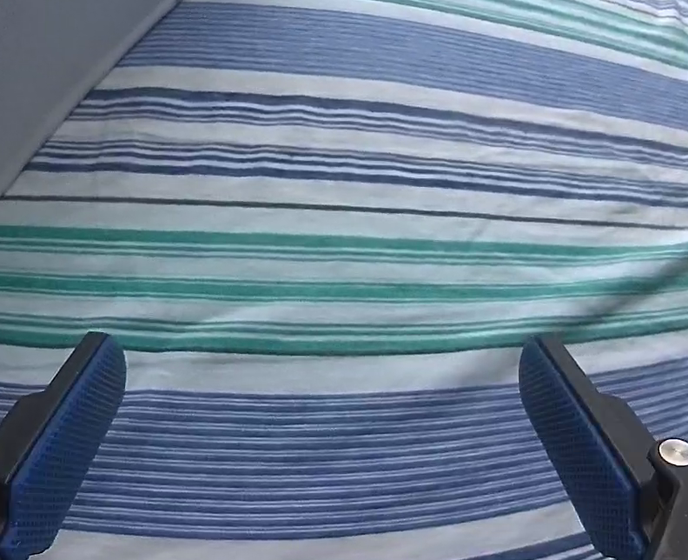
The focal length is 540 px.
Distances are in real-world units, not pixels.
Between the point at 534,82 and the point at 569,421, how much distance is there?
24.4 cm

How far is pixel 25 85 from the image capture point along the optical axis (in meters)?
0.17

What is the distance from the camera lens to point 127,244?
19.7cm

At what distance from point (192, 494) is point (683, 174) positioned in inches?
12.31

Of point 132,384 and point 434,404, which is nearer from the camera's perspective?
point 132,384

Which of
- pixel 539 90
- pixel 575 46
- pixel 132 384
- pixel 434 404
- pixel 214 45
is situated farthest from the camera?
pixel 575 46

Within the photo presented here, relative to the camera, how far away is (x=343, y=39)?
263 mm

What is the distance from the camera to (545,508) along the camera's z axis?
0.19 meters

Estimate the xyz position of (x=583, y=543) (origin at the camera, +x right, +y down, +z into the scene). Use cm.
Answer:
(9.7, 11.1, 18.6)

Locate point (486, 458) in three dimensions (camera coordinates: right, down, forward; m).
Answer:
(0.054, 0.070, 0.194)

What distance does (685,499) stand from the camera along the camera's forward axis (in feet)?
0.21

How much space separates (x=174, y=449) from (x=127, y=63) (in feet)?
0.58

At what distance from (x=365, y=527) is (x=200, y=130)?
0.576ft

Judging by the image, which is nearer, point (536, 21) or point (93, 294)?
point (93, 294)

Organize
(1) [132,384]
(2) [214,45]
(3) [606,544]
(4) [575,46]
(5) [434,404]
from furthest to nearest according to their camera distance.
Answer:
(4) [575,46] → (2) [214,45] → (5) [434,404] → (1) [132,384] → (3) [606,544]

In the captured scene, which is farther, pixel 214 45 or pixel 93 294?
pixel 214 45

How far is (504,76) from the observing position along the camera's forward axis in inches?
10.95

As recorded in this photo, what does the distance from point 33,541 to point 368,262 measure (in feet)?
0.55

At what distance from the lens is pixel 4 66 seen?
153mm

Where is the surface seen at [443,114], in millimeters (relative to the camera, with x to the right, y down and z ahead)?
(51, -82, 256)

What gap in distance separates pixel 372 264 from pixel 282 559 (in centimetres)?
11.8

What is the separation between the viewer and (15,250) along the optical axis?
184 millimetres

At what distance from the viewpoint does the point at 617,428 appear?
3.27 inches
